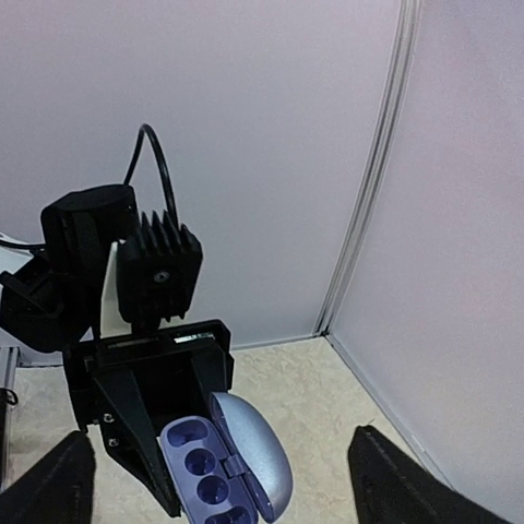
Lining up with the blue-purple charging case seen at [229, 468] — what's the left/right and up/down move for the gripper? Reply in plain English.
To aim the arm at the blue-purple charging case, jog it 0.4 cm to the right and 4.6 cm down.
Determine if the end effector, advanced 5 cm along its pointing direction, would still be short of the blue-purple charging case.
no
